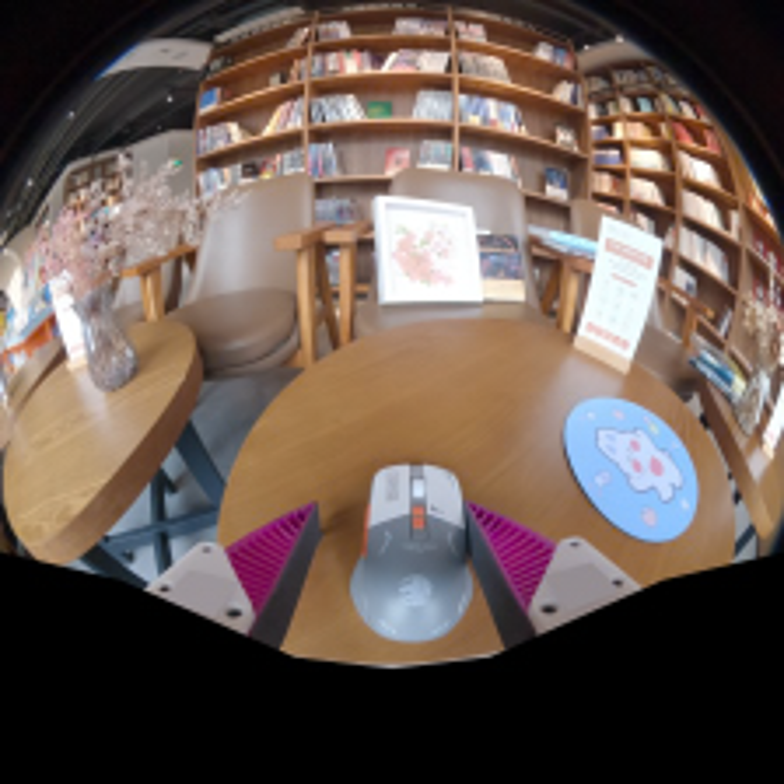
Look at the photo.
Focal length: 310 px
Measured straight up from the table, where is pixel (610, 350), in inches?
0.8 in
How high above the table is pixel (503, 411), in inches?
0.0 in
